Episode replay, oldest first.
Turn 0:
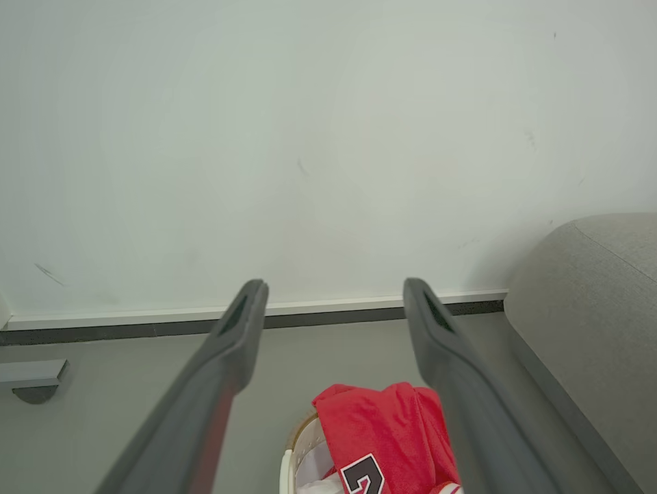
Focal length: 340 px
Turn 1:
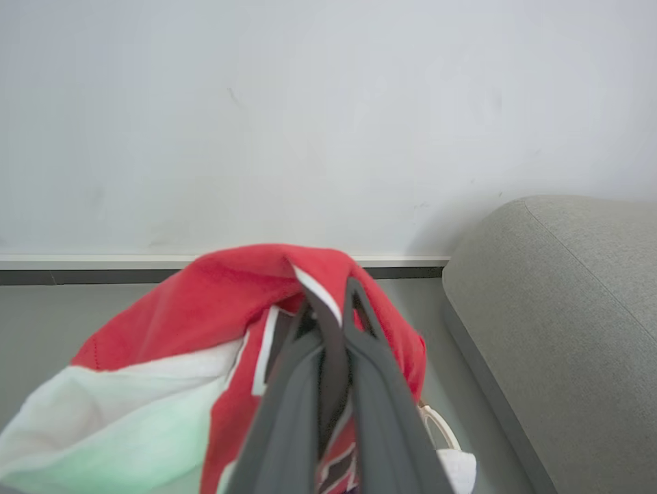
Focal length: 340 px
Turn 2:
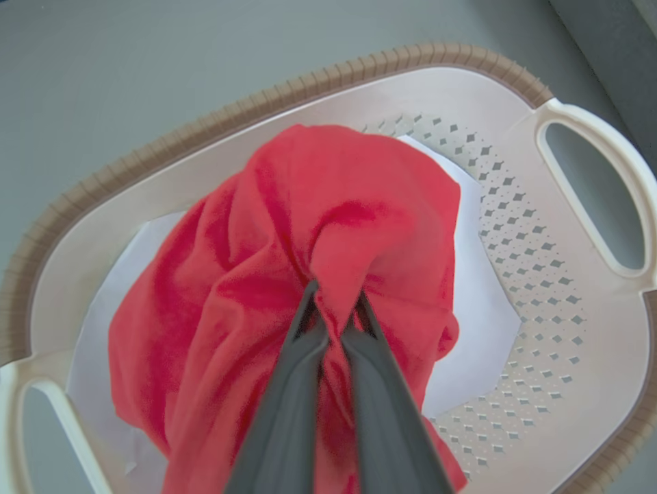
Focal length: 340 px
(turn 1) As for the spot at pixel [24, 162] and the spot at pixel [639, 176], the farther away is the spot at pixel [639, 176].
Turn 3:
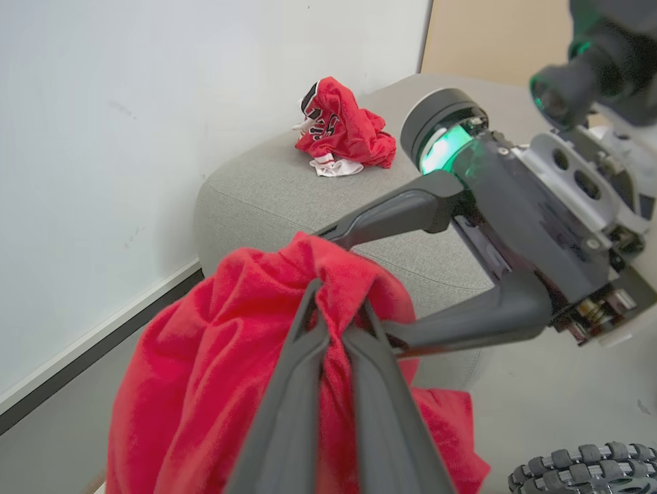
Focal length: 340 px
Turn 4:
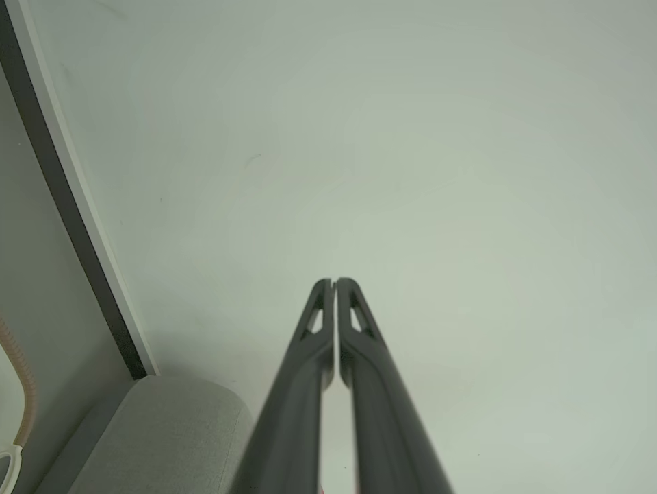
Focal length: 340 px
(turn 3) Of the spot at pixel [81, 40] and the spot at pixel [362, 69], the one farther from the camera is the spot at pixel [362, 69].
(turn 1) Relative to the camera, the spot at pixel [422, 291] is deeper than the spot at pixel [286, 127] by 29.9 centimetres.
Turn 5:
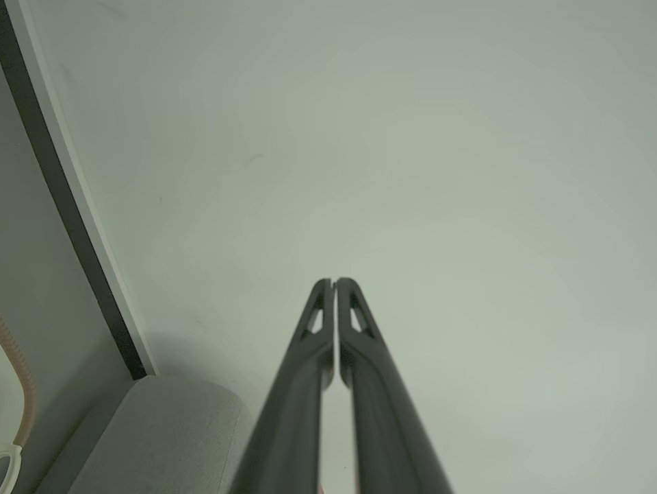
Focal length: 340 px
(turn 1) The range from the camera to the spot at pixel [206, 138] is 50.1 centimetres.
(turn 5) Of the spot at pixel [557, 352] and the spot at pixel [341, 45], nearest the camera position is the spot at pixel [341, 45].
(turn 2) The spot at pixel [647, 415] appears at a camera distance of 14.7 centimetres.
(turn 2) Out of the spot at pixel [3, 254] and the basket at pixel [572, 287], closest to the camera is the basket at pixel [572, 287].
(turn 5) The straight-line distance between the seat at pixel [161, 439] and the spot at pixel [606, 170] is 88.7 centimetres.
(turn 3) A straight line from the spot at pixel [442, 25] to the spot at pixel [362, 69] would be 47.0 centimetres long.
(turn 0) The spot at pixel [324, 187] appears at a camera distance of 61.1 centimetres.
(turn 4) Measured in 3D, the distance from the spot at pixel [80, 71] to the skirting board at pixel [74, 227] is 27.8 centimetres.
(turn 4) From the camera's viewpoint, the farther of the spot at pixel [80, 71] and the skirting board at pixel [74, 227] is the skirting board at pixel [74, 227].
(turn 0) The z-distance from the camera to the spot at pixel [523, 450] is 5.2 centimetres.
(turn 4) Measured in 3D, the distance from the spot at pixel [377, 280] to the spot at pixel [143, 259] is 46.5 centimetres.
